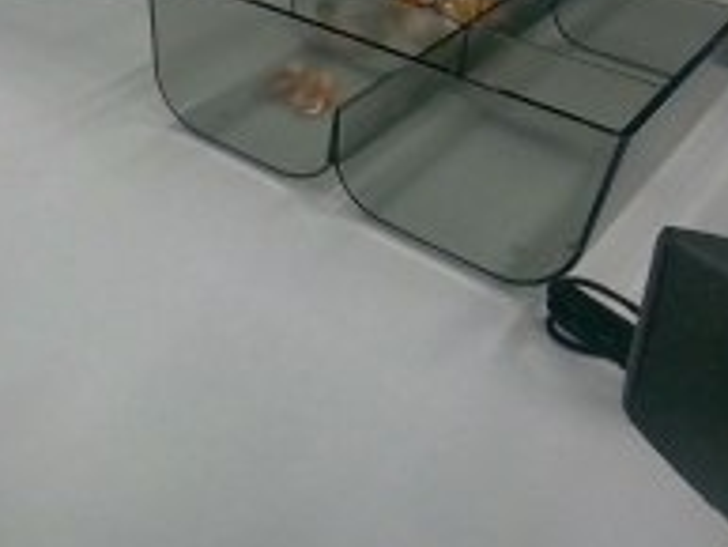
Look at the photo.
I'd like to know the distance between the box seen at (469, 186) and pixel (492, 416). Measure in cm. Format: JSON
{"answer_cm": 4.9}
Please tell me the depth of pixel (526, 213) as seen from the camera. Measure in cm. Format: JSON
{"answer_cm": 17.6}
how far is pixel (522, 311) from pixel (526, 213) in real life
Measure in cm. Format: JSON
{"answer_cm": 2.3}
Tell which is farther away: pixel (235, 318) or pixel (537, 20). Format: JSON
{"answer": "pixel (537, 20)"}
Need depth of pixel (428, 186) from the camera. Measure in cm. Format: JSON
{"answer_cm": 18.7}
